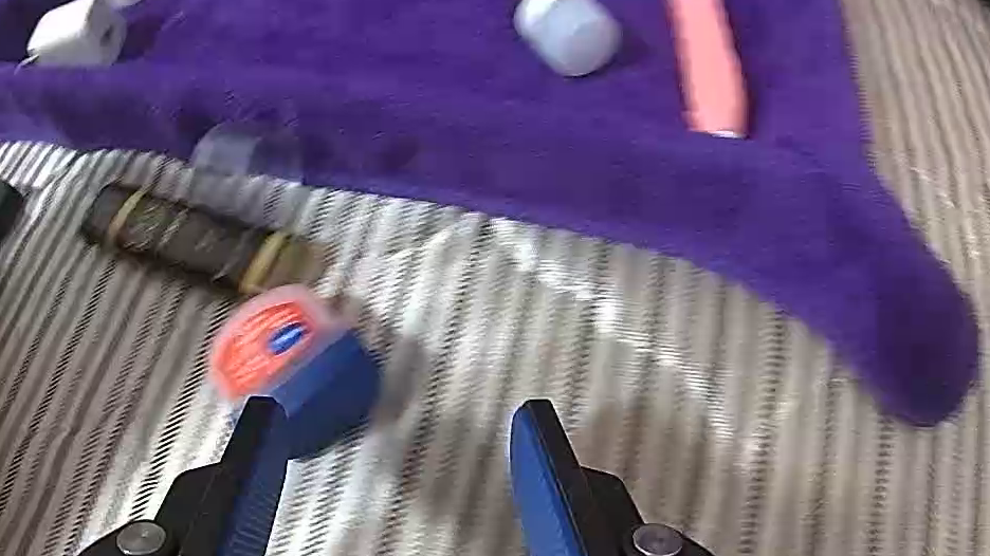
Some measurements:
How long is the orange lid, as best you can tell? Tell me briefly. -> Best guess, 1.2 inches.
What's the distance from my viewpoint to the orange lid? Tell me briefly. -> About 5.8 inches from the camera.
